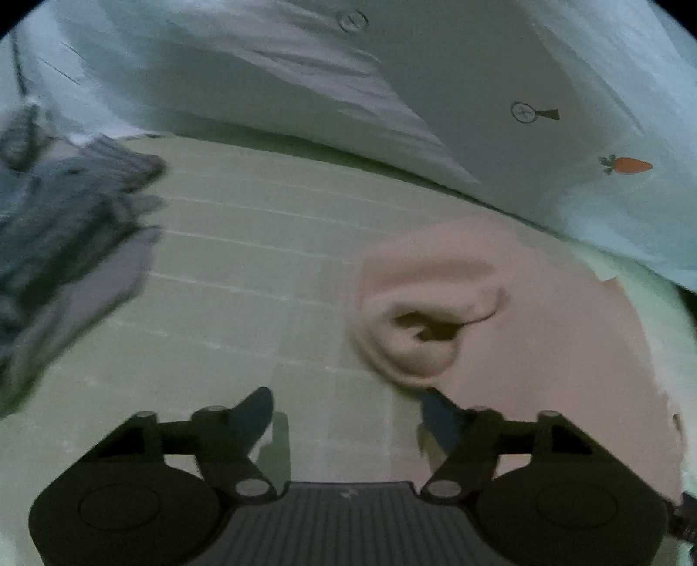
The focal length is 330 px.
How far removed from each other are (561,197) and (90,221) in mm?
494

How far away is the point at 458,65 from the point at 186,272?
30.4cm

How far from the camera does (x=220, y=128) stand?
336mm

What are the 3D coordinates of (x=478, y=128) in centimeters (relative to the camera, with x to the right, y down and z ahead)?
(13.7, -19.5, 28.5)

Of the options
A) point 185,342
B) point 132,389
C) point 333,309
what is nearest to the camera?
point 132,389

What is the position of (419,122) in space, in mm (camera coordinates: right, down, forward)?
(75, -201, 298)

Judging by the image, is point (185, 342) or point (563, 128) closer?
point (185, 342)

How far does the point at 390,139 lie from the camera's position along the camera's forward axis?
0.317 m

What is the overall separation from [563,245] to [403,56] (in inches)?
12.17

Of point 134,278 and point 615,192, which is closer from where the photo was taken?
point 134,278

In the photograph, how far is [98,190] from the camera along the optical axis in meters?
0.208

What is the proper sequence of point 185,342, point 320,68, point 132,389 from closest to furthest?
point 132,389 < point 185,342 < point 320,68

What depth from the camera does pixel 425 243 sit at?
0.195 meters

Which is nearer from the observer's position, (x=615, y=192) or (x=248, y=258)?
(x=248, y=258)

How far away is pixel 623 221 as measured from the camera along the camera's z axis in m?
0.326

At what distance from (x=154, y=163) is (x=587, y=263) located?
55.1 cm

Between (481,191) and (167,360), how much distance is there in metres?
0.366

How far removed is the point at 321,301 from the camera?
231 millimetres

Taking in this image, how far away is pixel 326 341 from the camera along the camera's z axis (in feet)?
0.697

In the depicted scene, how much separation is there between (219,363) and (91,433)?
0.323ft

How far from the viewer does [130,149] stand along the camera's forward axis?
0.313m

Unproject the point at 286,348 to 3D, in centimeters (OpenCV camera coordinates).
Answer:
(-4.0, 2.2, 20.4)

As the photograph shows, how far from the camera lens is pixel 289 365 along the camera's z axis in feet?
0.649
